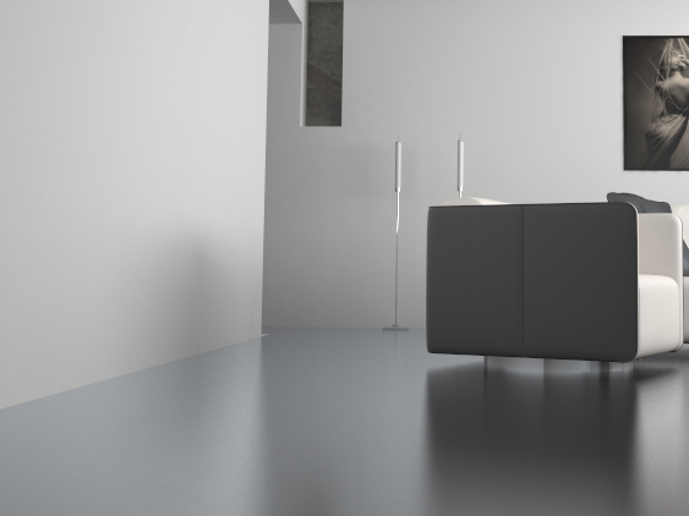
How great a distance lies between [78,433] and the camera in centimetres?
246

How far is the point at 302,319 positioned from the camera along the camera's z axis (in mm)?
7978

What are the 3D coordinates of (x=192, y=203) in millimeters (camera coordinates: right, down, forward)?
(-676, -246, 4849)

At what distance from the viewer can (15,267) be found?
296 centimetres

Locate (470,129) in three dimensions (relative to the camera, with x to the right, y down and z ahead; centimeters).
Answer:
(93, -95, 788)

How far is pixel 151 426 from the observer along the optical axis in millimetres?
2584

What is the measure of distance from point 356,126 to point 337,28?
877mm

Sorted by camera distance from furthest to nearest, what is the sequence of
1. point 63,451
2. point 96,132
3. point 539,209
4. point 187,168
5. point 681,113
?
point 681,113, point 187,168, point 539,209, point 96,132, point 63,451

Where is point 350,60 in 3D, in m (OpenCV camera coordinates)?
(0.05, -1.48, 7.98)

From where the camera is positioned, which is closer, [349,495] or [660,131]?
[349,495]

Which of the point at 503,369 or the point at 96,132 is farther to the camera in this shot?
the point at 503,369

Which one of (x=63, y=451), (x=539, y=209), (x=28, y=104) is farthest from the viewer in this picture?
(x=539, y=209)

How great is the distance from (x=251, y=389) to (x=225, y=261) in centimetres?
217

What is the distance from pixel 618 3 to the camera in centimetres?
778

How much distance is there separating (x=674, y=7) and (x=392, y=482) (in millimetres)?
6681

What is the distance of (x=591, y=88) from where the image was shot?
7.79 m

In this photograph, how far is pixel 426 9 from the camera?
793cm

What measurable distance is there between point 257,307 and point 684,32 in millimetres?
3809

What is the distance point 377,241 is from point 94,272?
4470 mm

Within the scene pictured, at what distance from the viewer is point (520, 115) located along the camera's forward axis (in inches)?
309

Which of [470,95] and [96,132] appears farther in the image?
[470,95]

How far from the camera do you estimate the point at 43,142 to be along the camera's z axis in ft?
10.2

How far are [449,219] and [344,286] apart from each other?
11.6ft
